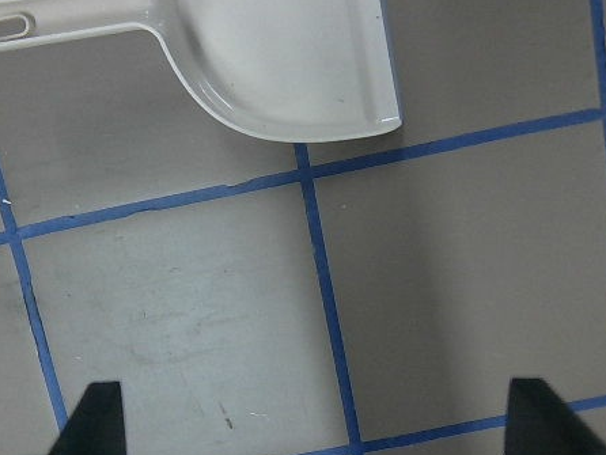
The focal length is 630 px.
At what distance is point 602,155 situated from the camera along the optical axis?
0.522m

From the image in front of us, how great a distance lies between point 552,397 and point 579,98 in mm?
446

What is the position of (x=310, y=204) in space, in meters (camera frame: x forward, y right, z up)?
(0.507, 0.006, 0.018)

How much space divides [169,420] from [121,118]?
248mm

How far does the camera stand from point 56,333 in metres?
0.497

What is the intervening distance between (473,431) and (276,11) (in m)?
0.370

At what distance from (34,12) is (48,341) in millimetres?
254

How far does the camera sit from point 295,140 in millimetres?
477

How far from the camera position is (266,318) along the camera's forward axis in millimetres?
507

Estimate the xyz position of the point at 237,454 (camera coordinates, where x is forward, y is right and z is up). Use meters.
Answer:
(0.509, -0.054, -0.187)

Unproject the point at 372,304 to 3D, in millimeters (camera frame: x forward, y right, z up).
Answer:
(512, 56, -63)

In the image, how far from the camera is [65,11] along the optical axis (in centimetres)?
45.9

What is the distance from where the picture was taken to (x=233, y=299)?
0.505m

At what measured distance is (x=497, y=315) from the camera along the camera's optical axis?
0.519 meters

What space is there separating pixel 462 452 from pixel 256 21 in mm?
383

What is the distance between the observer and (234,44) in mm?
483

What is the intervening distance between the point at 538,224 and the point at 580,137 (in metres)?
0.077

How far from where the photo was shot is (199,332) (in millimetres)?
504
